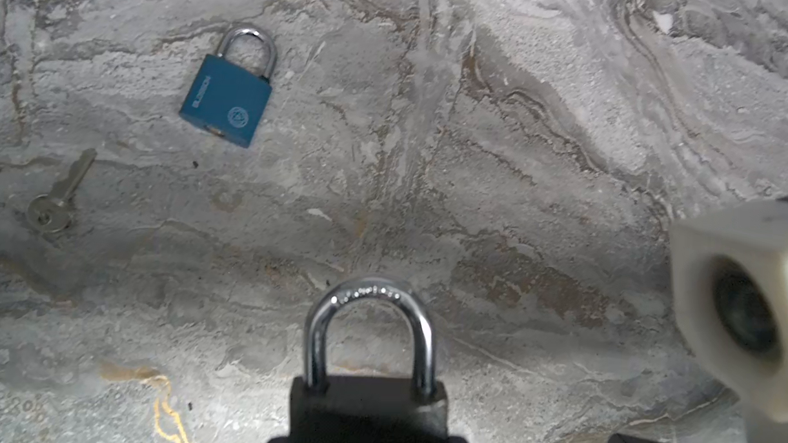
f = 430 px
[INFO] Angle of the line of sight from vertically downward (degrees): 23
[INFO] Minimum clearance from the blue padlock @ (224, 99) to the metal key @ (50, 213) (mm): 44
